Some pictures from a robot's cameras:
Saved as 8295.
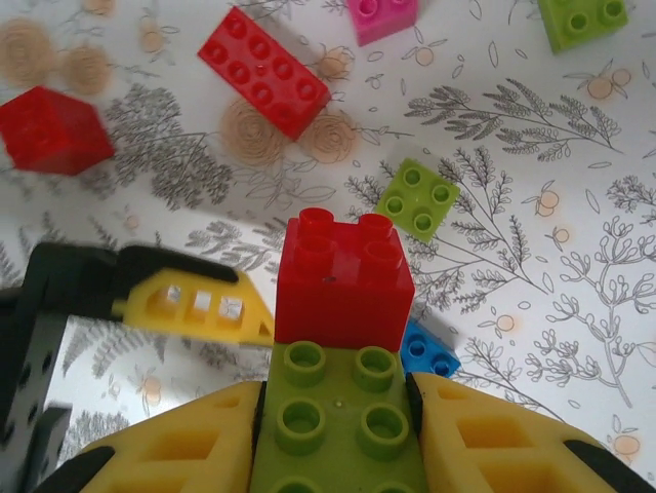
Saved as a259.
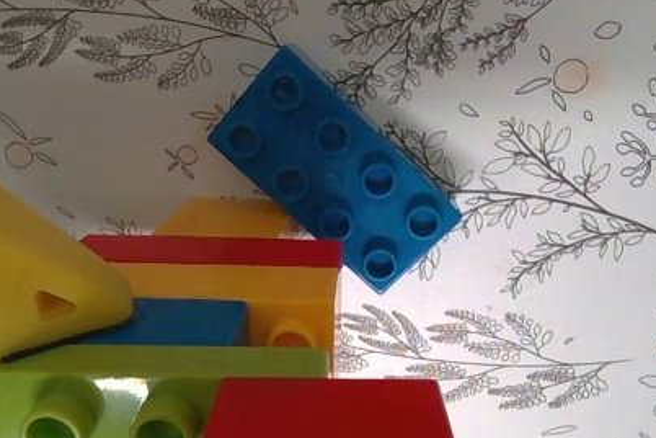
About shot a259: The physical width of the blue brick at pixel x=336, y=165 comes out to 3.1 cm.
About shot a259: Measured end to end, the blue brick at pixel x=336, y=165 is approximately 6.2 cm.
